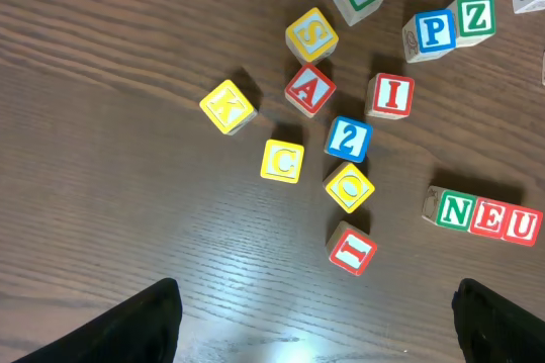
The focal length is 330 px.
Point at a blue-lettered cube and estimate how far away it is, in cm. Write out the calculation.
Pixel: (349, 135)
Opposite edges: (330, 133), (367, 145)
Span in the image = √((367 − 330)² + (145 − 133)²) = 39 px
Actual span ≈ 3.1 cm
Distance from the camera = focal length × actual span ÷ span in the image = 330 × 3.1 ÷ 39 = 26.2 cm
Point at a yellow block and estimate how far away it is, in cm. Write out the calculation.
Pixel: (284, 153)
Opposite edges: (263, 157), (301, 165)
Span in the image = √((301 − 263)² + (165 − 157)²) = 39 px
Actual span ≈ 3.0 cm
Distance from the camera = focal length × actual span ÷ span in the image = 330 × 3.0 ÷ 39 = 25.4 cm
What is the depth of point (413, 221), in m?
0.296
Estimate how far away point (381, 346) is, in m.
0.307
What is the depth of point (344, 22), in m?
0.274
